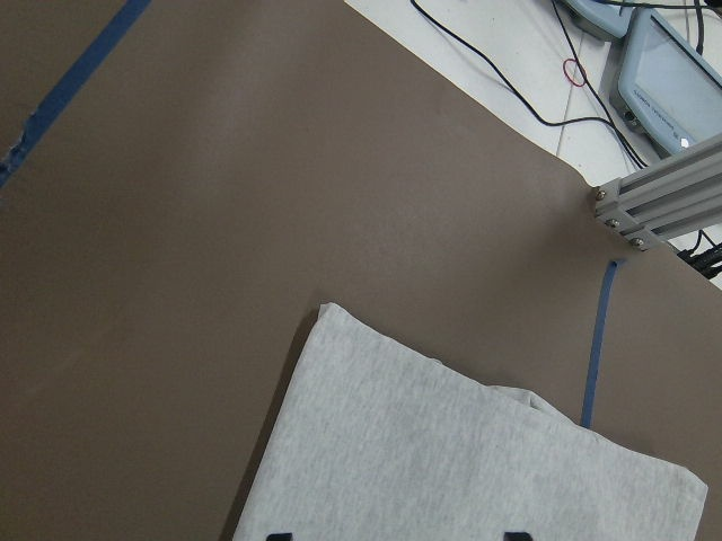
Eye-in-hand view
- Estimate depth: the point at x=530, y=173. Report lengths in metres. Round it.
- 0.43 meters
- Seen from the camera, which is farther off, the point at x=299, y=491 or the point at x=11, y=351?
- the point at x=299, y=491
- The point at x=11, y=351 to the point at x=586, y=411, how far? Report lengths in metres. Round it.
- 0.37 meters
- For this photo, is the point at x=586, y=411 or the point at x=3, y=321 closer to the camera?
- the point at x=3, y=321
- So how far away from us is the point at x=636, y=499 in this picture? Report lengths in metres. Round it.
- 0.39 meters
- Please report the distance between the lens and the point at x=185, y=513. Report lengths in metres. Round it.
- 0.25 meters
